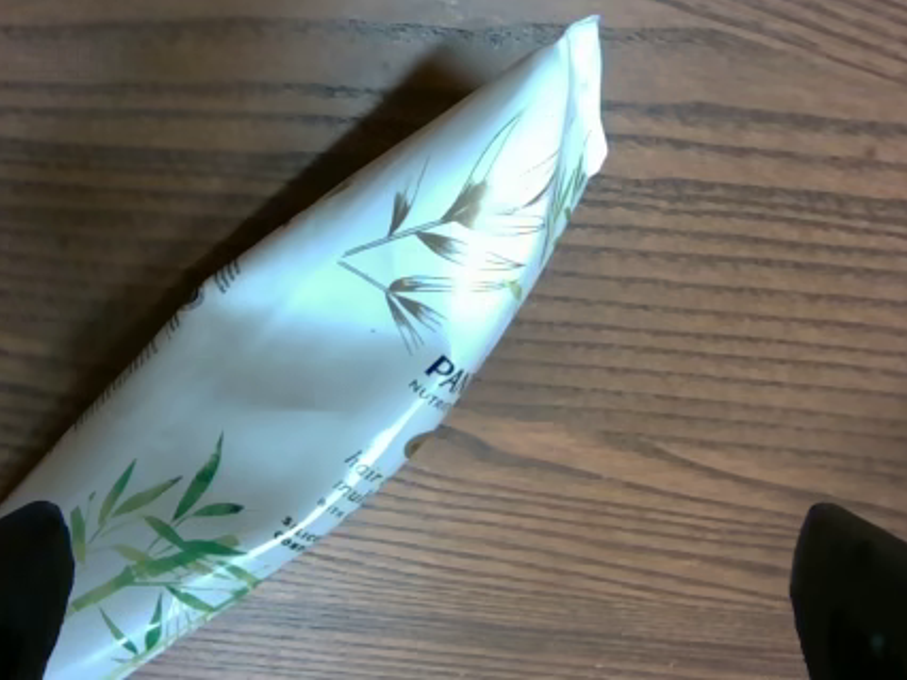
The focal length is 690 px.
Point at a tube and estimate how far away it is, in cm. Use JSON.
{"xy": [354, 359], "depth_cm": 14.3}
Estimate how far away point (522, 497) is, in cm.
21.7
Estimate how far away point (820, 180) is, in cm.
20.3
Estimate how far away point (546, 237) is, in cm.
14.0
